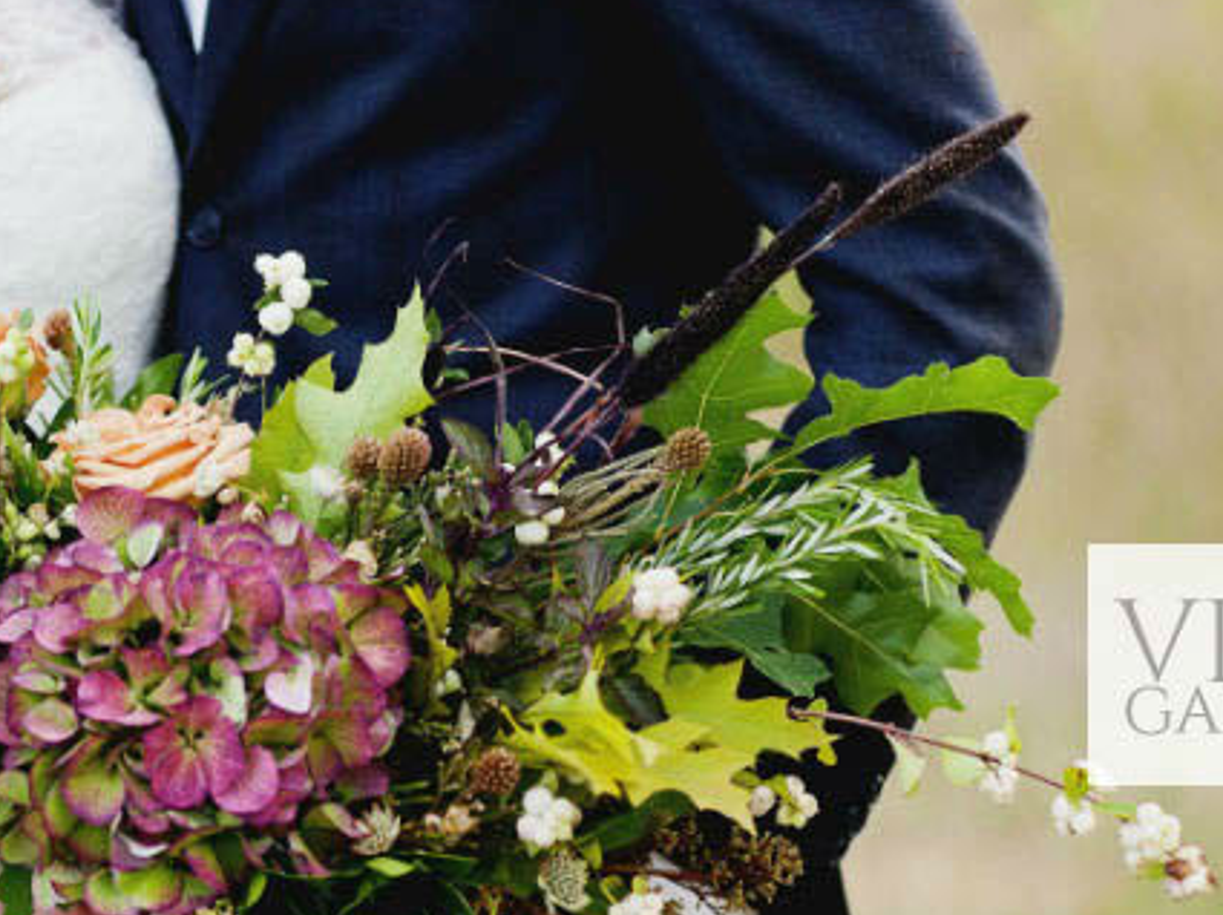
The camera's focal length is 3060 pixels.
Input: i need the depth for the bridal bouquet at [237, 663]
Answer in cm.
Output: 131.8 cm
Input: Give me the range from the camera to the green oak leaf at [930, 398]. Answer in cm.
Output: 144.2 cm
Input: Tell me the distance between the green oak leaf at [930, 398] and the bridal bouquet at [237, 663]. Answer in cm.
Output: 36.9 cm
